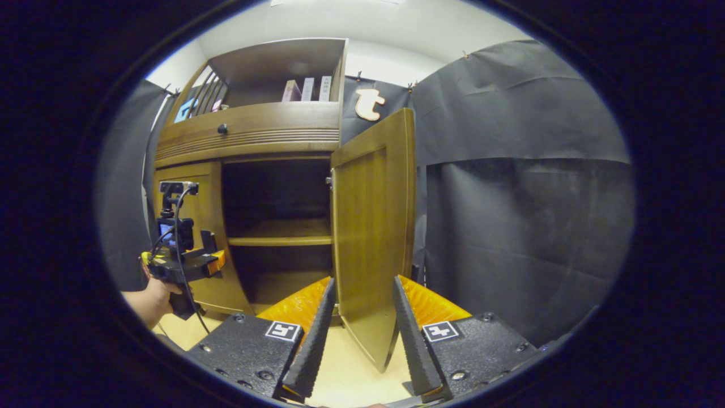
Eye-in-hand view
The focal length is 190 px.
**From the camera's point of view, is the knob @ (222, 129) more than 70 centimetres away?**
No

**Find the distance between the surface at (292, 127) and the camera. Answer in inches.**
14.5

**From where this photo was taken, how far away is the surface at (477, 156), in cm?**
74.4

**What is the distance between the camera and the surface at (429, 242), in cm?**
112.4

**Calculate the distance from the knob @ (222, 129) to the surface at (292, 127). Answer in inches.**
7.4

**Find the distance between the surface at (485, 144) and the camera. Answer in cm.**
69.4

